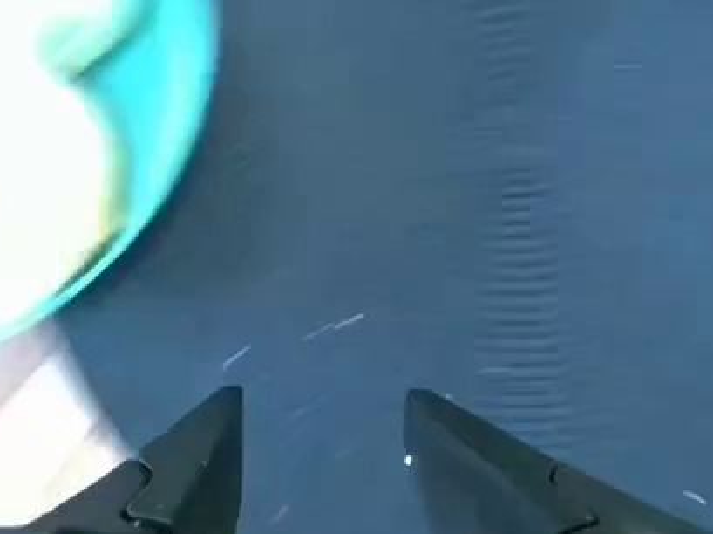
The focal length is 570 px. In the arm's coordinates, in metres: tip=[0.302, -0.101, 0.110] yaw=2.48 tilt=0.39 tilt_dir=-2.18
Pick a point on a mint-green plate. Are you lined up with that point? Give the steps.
Mint-green plate: at (178, 103)
Going straight down, the gripper lands at: (316, 381)
Offset right in the image ~ -0.051 m
Offset up in the image ~ 0.103 m
Image right, in the arm's axes = (cos(yaw), sin(yaw)) = (cos(2.48), sin(2.48)) = (-0.789, 0.614)
Image up, in the arm's axes = (-sin(yaw), cos(yaw)) = (-0.614, -0.789)
Move = offset right * image right + offset up * image up = -0.051 * (-0.789, 0.614) + 0.103 * (-0.614, -0.789) = (-0.023, -0.113) m
Goal = tip + move = (0.302, -0.101) + (-0.023, -0.113) = (0.279, -0.214) m
Length of the move = sqrt((-0.023)**2 + (-0.113)**2) = 0.115 m
Lined up (within 0.02 m)? 0.115 >= 0.02, so no
